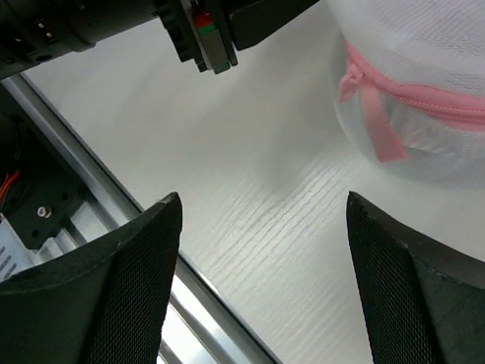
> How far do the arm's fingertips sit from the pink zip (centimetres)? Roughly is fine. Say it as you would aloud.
Eight centimetres.
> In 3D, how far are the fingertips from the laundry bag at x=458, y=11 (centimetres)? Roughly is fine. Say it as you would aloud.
Nine centimetres.
